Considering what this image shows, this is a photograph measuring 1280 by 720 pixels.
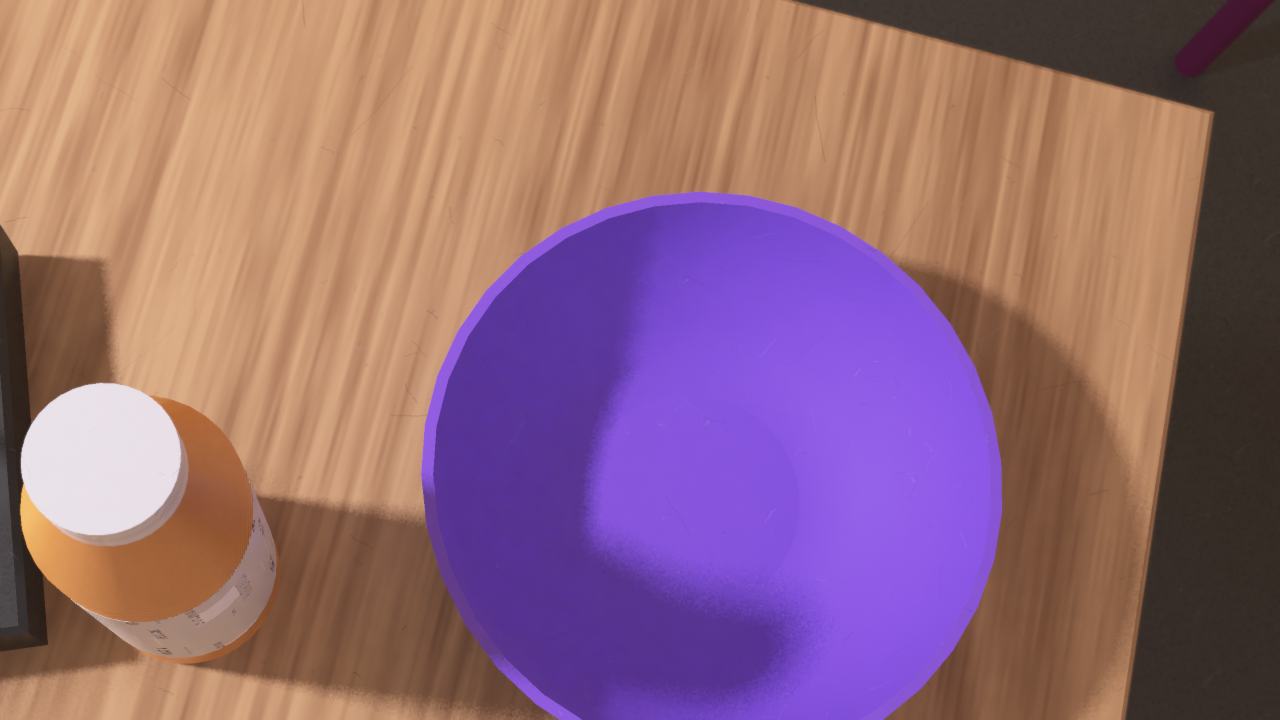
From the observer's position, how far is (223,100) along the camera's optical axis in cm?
53.3

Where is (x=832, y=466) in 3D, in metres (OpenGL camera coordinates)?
(0.055, -0.030, -0.521)

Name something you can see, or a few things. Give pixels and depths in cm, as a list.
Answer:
- bottle (148, 522): 35.4 cm

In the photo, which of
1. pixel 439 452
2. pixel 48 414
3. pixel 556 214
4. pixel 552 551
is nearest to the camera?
pixel 48 414

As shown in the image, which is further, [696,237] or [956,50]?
[956,50]

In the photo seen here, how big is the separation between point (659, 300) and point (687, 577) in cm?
7.8

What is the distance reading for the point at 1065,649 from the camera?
0.521m

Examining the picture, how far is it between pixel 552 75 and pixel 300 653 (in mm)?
185

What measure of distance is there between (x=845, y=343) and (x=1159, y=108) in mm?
139

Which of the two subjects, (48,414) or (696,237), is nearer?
(48,414)

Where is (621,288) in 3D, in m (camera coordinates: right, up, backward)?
(-0.005, 0.020, -0.510)

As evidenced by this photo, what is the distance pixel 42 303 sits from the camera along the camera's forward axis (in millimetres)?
511

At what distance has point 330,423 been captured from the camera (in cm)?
51.2

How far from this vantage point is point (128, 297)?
515 millimetres

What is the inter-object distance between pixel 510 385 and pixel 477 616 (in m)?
0.071

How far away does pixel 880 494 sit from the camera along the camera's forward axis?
0.512 m

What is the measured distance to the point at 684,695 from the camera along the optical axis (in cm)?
48.7

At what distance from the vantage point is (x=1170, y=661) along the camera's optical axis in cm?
147.2
